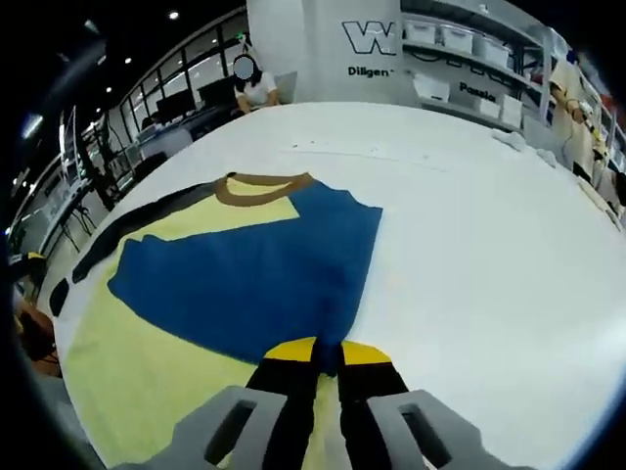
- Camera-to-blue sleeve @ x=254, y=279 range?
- 14.6 cm.
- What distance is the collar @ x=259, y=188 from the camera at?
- 24.3 cm.
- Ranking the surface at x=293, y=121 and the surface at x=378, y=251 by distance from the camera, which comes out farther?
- The surface at x=293, y=121.
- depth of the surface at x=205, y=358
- 10.9 cm.
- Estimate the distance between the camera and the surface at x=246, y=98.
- 145.8 cm.
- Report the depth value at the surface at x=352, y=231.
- 17.5 cm.
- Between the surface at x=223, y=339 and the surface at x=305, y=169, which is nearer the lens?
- The surface at x=223, y=339.
